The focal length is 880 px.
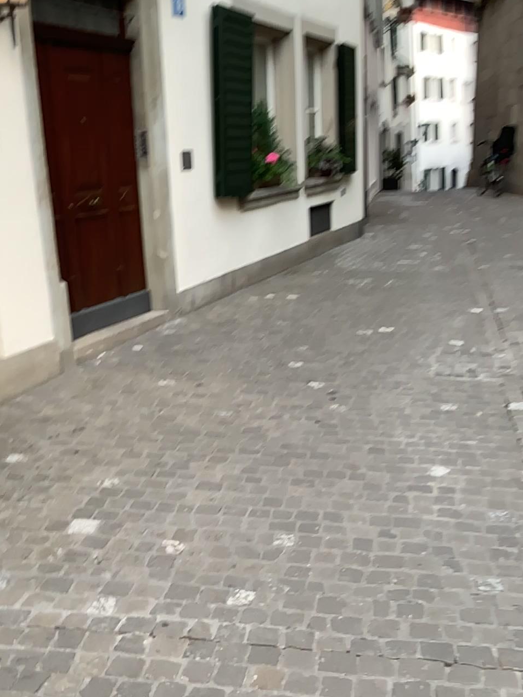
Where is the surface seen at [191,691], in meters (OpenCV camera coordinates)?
(-0.19, 0.94, 2.35)

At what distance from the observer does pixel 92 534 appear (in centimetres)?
329

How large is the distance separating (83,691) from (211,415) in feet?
7.58

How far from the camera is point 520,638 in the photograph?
2593 mm

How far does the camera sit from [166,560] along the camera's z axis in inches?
122

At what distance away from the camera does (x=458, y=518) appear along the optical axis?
11.1 feet

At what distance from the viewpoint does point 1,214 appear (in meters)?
4.97

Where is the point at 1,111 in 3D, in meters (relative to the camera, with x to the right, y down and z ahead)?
(-1.48, -1.34, 5.04)

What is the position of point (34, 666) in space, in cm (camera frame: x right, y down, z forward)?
(-65, 92, 246)

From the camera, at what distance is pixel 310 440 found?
4.23 m

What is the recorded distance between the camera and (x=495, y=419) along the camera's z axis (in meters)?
4.52

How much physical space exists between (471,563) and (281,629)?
0.78m

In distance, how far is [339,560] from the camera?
3072 mm

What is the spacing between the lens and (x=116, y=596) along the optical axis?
2.85 m
